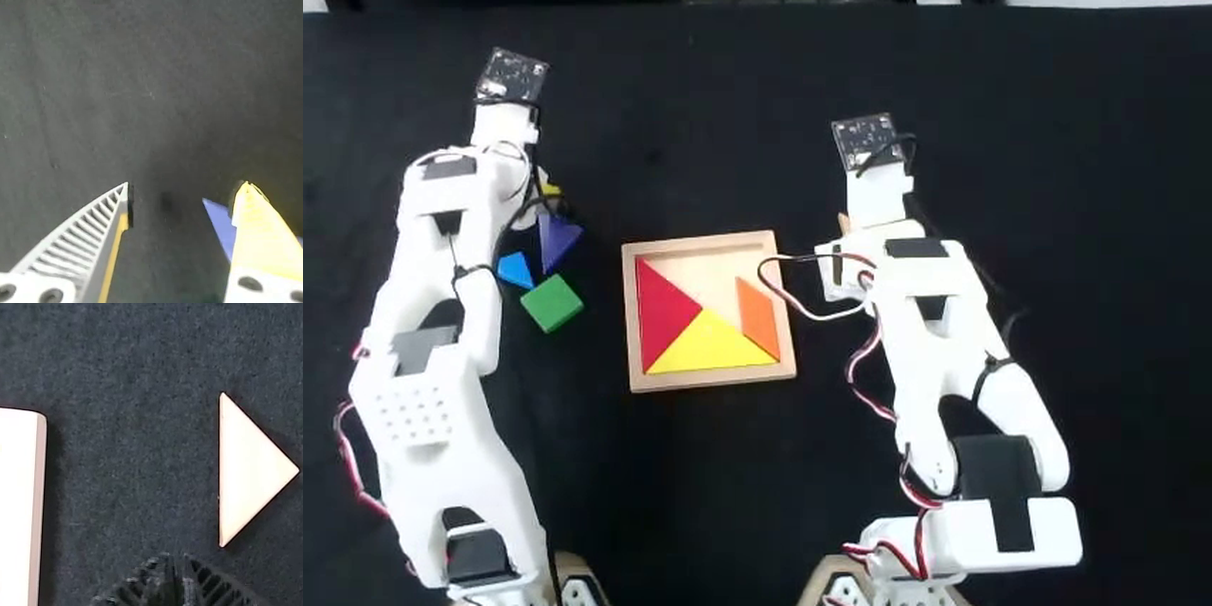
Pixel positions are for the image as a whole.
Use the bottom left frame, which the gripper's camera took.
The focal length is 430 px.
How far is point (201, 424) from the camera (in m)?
0.14
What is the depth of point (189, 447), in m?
0.14
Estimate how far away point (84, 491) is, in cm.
14.3
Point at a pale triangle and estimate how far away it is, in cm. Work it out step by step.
Pixel: (247, 469)
Edges: (218, 469), (298, 469)
Size in the image = 298 − 218 = 80 px
Actual size ≈ 2.5 cm
Depth = focal length × actual size ÷ size in the image = 430 × 2.5 ÷ 80 = 13.4 cm
